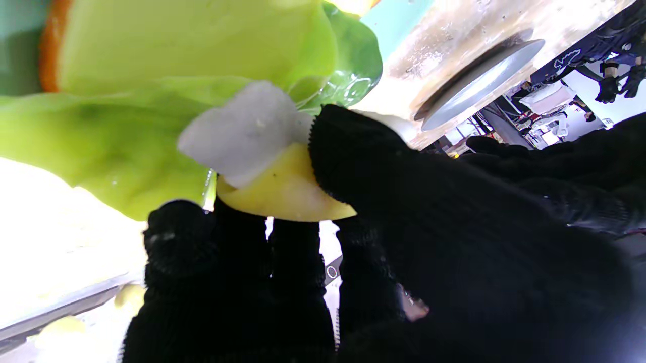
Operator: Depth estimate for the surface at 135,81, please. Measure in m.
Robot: 0.089
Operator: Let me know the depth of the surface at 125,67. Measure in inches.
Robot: 3.4
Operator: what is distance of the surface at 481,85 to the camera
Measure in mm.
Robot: 396
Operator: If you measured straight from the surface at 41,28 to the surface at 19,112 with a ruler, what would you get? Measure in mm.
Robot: 23
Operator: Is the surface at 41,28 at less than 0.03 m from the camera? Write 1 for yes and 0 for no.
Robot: 0
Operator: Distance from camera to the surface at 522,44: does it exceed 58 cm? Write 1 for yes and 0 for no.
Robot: 0
